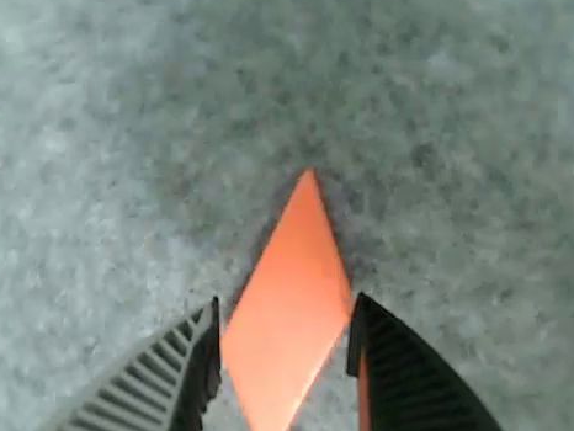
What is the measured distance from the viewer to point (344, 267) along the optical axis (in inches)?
5.59

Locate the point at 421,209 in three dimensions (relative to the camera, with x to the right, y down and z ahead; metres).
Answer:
(0.033, -0.001, 0.137)

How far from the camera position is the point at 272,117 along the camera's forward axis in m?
0.14

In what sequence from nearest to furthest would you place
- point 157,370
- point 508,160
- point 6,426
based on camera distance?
point 157,370, point 508,160, point 6,426

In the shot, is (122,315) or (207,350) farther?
(122,315)

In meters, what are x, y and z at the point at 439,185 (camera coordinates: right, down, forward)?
(0.036, -0.007, 0.134)

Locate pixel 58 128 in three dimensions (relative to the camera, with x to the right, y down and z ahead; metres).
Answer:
(-0.059, -0.022, 0.142)

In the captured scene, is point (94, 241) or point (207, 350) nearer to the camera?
point (207, 350)

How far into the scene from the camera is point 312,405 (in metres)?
0.16

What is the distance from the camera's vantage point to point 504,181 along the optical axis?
13.1cm

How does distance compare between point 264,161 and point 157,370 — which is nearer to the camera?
point 157,370

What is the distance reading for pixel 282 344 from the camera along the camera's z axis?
5.86 inches

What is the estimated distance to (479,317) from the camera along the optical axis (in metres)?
0.14

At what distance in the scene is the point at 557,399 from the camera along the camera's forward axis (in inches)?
5.80

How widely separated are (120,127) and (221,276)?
0.157ft

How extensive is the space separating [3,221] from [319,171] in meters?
0.09

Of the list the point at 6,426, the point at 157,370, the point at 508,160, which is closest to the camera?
the point at 157,370

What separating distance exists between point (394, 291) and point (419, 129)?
0.04 meters

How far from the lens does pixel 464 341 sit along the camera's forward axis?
14.4 cm

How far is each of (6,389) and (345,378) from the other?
0.10 meters

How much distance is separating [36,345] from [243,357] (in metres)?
0.06

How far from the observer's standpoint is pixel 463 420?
87 mm
